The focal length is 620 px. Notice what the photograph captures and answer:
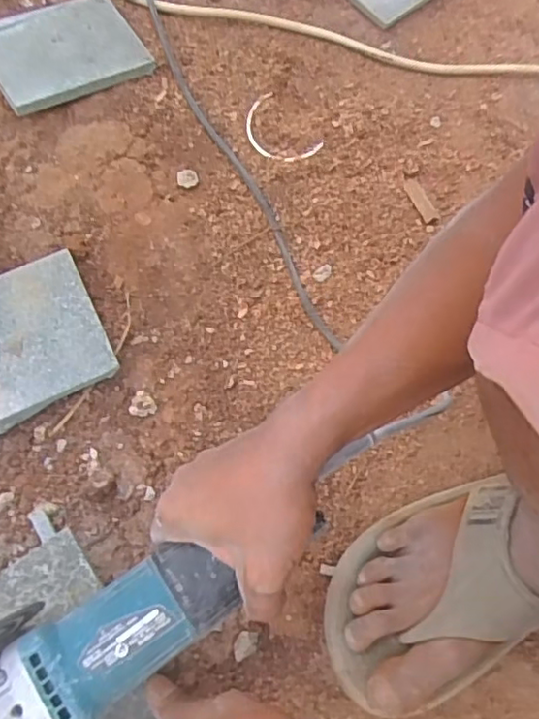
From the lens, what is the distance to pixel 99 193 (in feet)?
1.960

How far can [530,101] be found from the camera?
0.641m

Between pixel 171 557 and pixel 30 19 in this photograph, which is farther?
pixel 30 19

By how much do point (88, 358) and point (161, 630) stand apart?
0.242 metres

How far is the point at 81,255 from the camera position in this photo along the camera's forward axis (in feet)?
1.905

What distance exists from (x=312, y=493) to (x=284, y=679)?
0.198 meters

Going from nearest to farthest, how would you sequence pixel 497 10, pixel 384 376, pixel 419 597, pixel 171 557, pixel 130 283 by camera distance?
pixel 384 376 → pixel 171 557 → pixel 419 597 → pixel 130 283 → pixel 497 10

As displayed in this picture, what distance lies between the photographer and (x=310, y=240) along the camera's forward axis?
0.594 metres

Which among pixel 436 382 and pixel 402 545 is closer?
pixel 436 382

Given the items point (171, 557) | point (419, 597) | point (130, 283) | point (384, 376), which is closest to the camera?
point (384, 376)

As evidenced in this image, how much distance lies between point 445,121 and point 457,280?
381mm

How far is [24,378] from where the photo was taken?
0.519 m

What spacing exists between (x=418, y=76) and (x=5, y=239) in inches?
18.09

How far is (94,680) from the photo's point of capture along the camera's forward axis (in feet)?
1.146

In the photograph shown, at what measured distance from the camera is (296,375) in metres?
0.557

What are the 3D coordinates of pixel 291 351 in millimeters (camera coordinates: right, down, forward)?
(20, -8, 569)

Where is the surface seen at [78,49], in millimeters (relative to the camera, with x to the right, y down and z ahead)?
(-198, -320, 623)

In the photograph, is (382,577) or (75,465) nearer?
(382,577)

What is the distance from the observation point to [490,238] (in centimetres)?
32.1

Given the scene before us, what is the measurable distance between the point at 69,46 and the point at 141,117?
0.107 meters

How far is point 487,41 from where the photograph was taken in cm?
67.1

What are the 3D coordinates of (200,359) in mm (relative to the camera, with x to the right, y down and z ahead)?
(-64, -1, 568)

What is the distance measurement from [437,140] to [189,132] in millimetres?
257
